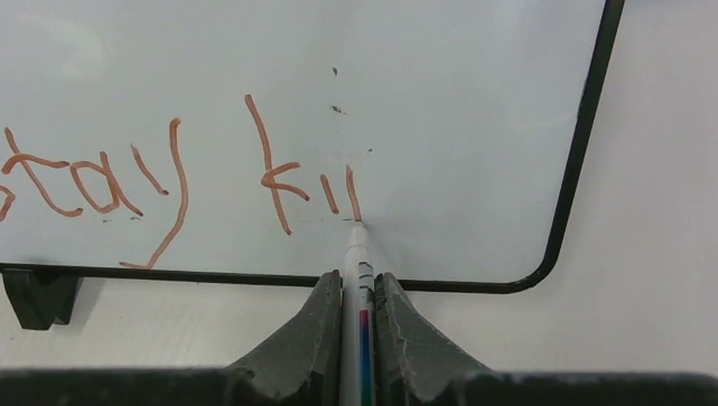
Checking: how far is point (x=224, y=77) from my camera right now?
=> 17.3 centimetres
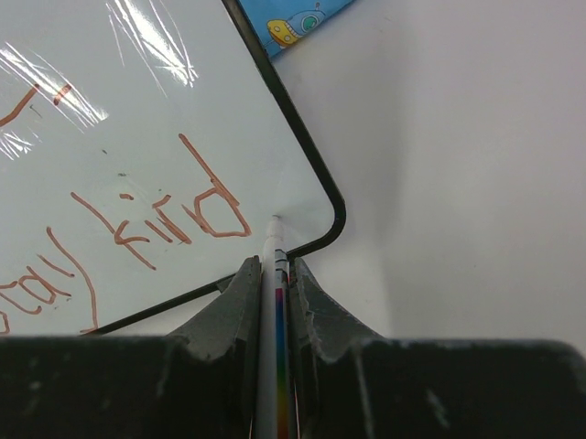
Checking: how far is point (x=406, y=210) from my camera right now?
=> 22.9 centimetres
